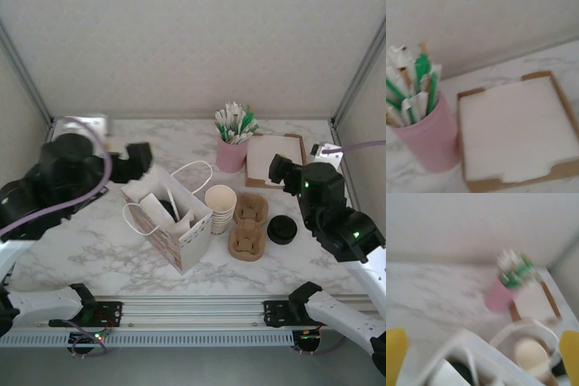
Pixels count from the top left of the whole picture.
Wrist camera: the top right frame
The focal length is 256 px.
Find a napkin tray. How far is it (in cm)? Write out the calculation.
Pixel: (519, 132)
Edge pixels: (459, 142), (576, 120)
Size in the image = √((576 - 459)² + (142 - 120)²) = 119 px
Actual size ≈ 21.4 cm
Depth = focal length · actual size / size in the image = 256 · 21.4 / 119 = 46.0 cm
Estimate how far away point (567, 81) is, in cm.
57.7
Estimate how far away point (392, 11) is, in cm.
56.1
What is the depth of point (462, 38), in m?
0.642
